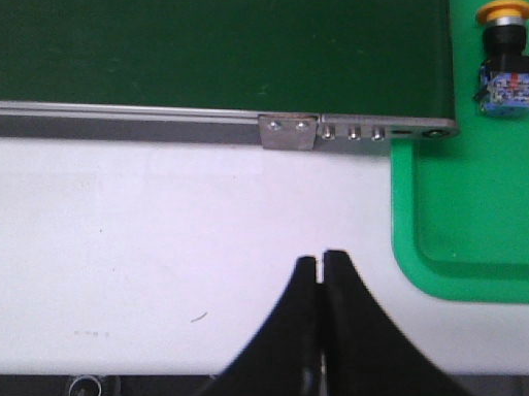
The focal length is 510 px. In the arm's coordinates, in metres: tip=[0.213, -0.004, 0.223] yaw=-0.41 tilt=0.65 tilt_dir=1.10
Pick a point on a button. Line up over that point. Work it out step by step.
Button: at (507, 61)
Spot straight below the gripper: (315, 302)
Gap right in the image ≈ 0.128 m
Gap up in the image ≈ 0.149 m
Image right, in the arm's axes = (cos(yaw), sin(yaw)) = (cos(-0.41), sin(-0.41)) = (0.917, -0.399)
Image up, in the arm's axes = (-sin(yaw), cos(yaw)) = (0.399, 0.917)
Move = gap right · image right + gap up · image up = 0.128 · (0.917, -0.399) + 0.149 · (0.399, 0.917) = (0.177, 0.086) m
New position = tip + move = (0.213, -0.004) + (0.177, 0.086) = (0.390, 0.082) m
Length of the move = √(0.177² + 0.086²) = 0.197 m
Lined up to begin with (within 0.02 m)? 0.197 ≥ 0.02, so no
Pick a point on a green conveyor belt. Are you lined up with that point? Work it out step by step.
Green conveyor belt: at (219, 12)
Spot straight below the gripper: (315, 302)
Gap right in the image ≈ -0.053 m
Gap up in the image ≈ 0.158 m
Image right, in the arm's axes = (cos(yaw), sin(yaw)) = (cos(-0.41), sin(-0.41)) = (0.917, -0.399)
Image up, in the arm's axes = (-sin(yaw), cos(yaw)) = (0.399, 0.917)
Move = gap right · image right + gap up · image up = -0.053 · (0.917, -0.399) + 0.158 · (0.399, 0.917) = (0.014, 0.166) m
New position = tip + move = (0.213, -0.004) + (0.014, 0.166) = (0.227, 0.162) m
Length of the move = √(0.014² + 0.166²) = 0.167 m
Lined up (within 0.02 m)? 0.167 ≥ 0.02, so no
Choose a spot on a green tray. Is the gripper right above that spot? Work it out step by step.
Green tray: at (528, 228)
Spot straight below the gripper: (315, 302)
Gap right in the image ≈ 0.142 m
Gap up in the image ≈ 0.045 m
Image right, in the arm's axes = (cos(yaw), sin(yaw)) = (cos(-0.41), sin(-0.41)) = (0.917, -0.399)
Image up, in the arm's axes = (-sin(yaw), cos(yaw)) = (0.399, 0.917)
Move = gap right · image right + gap up · image up = 0.142 · (0.917, -0.399) + 0.045 · (0.399, 0.917) = (0.148, -0.015) m
New position = tip + move = (0.213, -0.004) + (0.148, -0.015) = (0.361, -0.019) m
Length of the move = √(0.148² + (-0.015)²) = 0.149 m
Lined up (within 0.02 m)? 0.149 ≥ 0.02, so no
